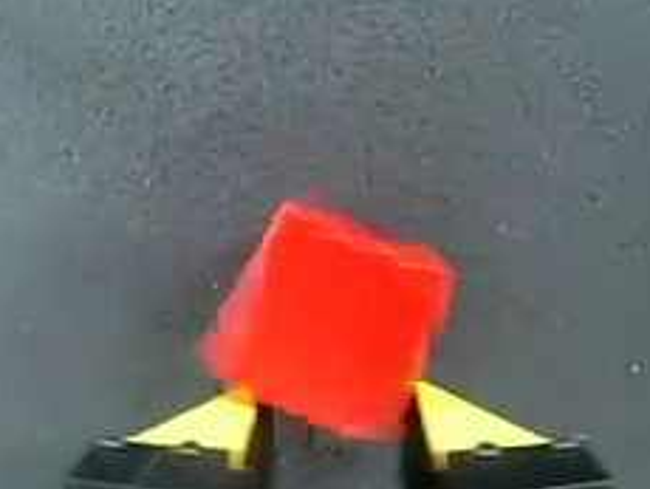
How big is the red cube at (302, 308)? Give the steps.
Real size ~ 3.2 cm
Opposite edges: (236, 282), (426, 357)
Size in the image = sqrt((426 - 236)**2 + (357 - 282)**2) = 204 px
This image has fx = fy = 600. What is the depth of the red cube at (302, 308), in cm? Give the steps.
Depth = focal length * real size / size in the image = 600 * 3.2 / 204 = 9.4 cm
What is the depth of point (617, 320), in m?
0.12
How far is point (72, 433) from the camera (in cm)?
12.0
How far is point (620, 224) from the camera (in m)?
0.12
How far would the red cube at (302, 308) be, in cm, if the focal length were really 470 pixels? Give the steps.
Depth = focal length * real size / size in the image = 470 * 3.2 / 204 = 7.4 cm
